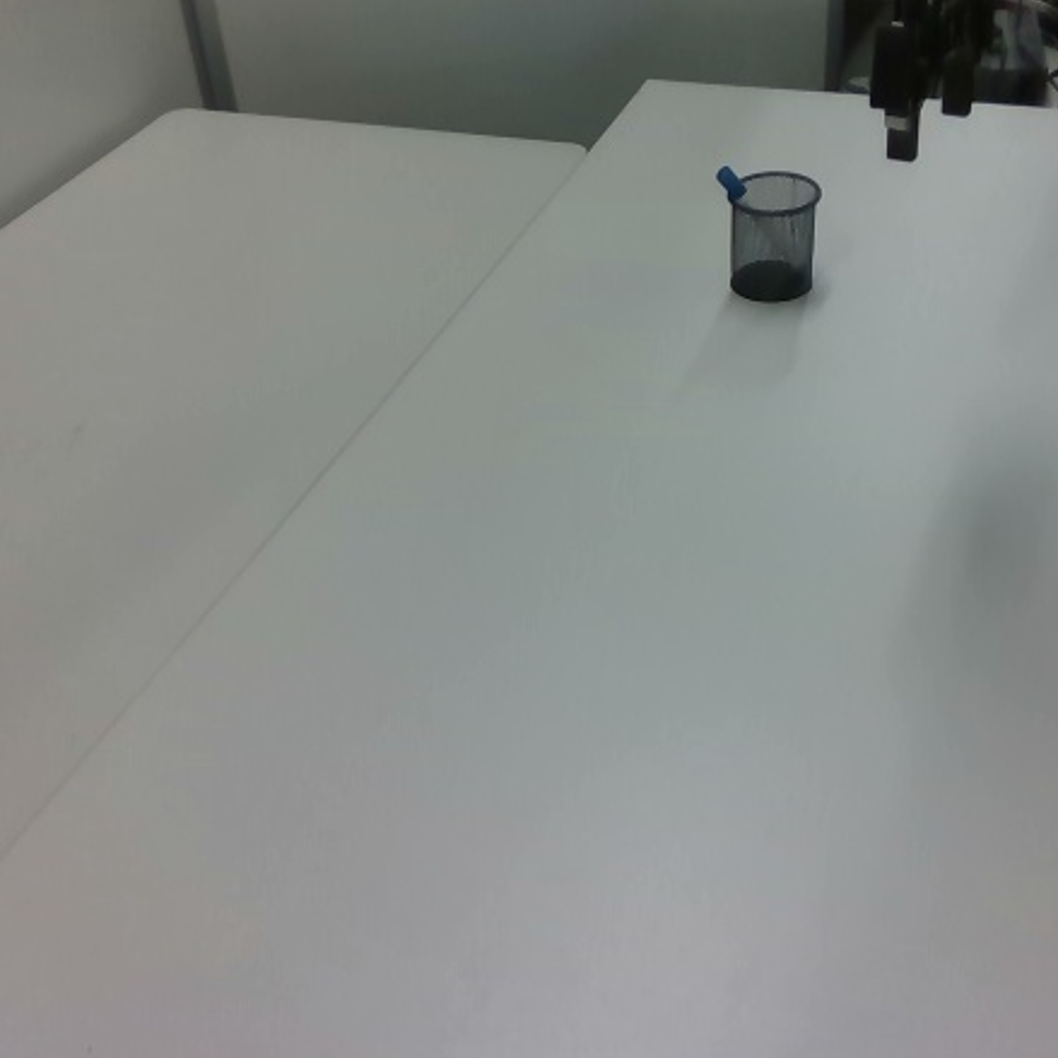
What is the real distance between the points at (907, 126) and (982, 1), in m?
0.121
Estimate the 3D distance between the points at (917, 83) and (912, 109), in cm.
1.9
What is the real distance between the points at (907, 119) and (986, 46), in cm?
12.0
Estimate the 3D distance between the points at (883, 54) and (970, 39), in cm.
9.5
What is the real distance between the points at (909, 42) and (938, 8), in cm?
4.6
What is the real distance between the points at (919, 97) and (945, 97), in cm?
10.0
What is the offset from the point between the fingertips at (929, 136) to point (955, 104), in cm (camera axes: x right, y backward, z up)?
2.6, -2.2, 2.9
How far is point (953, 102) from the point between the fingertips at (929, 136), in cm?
4.5
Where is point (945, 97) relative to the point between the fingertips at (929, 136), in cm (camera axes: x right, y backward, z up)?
1.9, -2.4, 3.5
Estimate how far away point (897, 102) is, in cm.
101.1
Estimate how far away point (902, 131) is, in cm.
104.0
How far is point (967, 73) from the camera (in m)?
1.096
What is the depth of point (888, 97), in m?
1.019
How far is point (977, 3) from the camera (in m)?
1.079
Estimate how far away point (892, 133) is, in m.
1.046
